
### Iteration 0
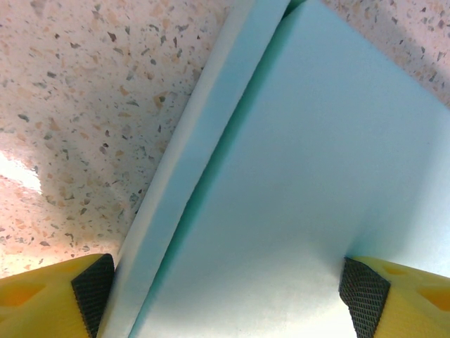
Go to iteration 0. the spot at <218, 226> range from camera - 71 millimeters

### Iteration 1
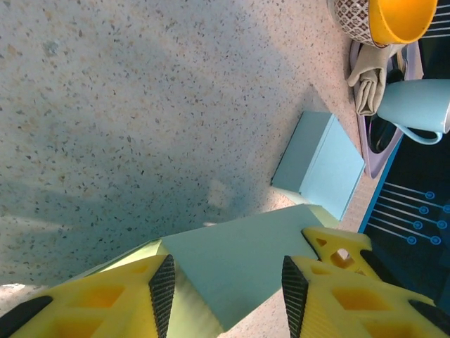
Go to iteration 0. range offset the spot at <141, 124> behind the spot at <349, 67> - 22 millimeters
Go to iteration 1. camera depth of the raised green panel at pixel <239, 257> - 122 millimeters

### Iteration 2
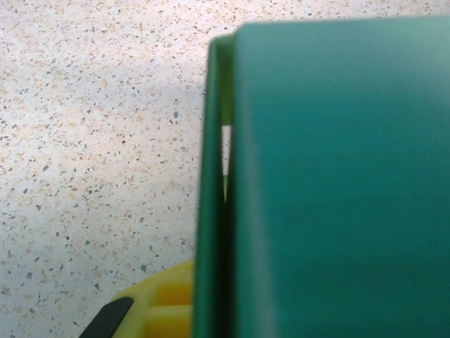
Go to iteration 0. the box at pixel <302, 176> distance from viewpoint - 76 millimeters
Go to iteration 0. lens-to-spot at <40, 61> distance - 79 millimeters
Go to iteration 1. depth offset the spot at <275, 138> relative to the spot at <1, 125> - 170 millimeters
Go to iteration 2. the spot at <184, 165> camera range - 184 millimeters
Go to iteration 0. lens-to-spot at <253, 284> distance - 80 millimeters
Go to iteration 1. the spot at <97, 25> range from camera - 170 millimeters
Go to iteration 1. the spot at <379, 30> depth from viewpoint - 282 millimeters
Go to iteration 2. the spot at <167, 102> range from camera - 202 millimeters
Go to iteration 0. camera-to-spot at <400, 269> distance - 76 millimeters
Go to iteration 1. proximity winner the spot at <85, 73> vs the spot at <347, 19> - the spot at <85, 73>
